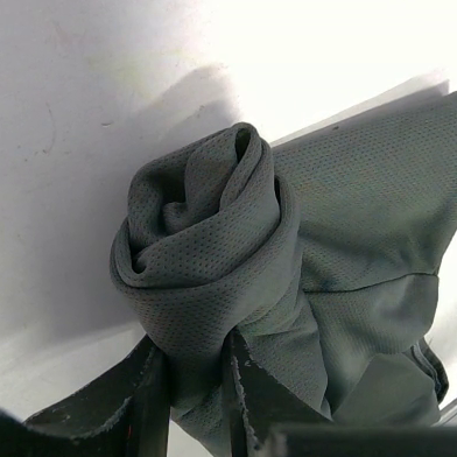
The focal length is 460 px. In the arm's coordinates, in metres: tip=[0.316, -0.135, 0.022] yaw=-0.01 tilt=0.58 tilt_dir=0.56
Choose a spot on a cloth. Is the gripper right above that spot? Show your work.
Cloth: pixel (306, 245)
Where the gripper would land: (179, 309)
Gap right in the image ≈ 0.042 m
Gap up in the image ≈ 0.021 m
Image right, in the arm's axes = (cos(yaw), sin(yaw)) = (cos(-0.01), sin(-0.01)) = (1.000, -0.010)
Image up, in the arm's axes = (-sin(yaw), cos(yaw)) = (0.010, 1.000)
Move = gap right × image right + gap up × image up = 0.042 × (1.000, -0.010) + 0.021 × (0.010, 1.000) = (0.042, 0.021) m
New position = tip + move = (0.316, -0.135) + (0.042, 0.021) = (0.358, -0.114) m
Distance to move = √(0.042² + 0.021²) = 0.047 m
Lined up (within 0.02 m)? 0.047 ≥ 0.02, so no
